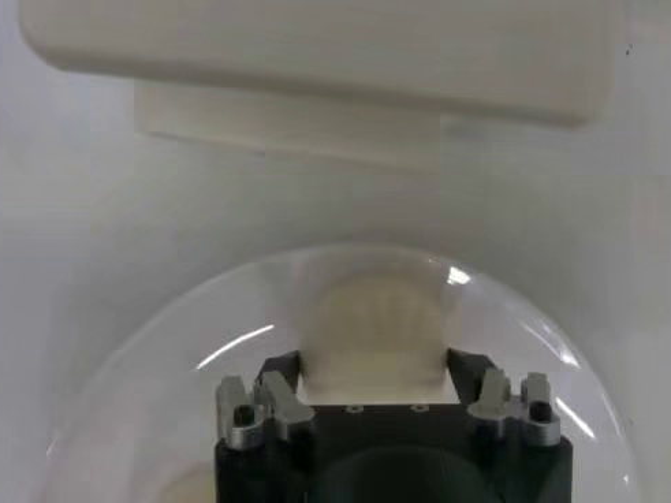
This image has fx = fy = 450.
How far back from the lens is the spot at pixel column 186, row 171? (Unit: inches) The spot at pixel column 186, row 171 sits about 9.9in away.
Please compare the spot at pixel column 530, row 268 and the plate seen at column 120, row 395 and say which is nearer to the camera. Going with the plate seen at column 120, row 395.
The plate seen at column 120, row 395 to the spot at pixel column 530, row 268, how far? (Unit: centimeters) Around 23.4cm, point to point.
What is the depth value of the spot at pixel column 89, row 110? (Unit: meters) Roughly 0.248m.
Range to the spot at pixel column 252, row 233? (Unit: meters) Somewhere near 0.251m.
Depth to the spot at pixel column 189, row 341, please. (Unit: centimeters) The depth is 23.0cm.
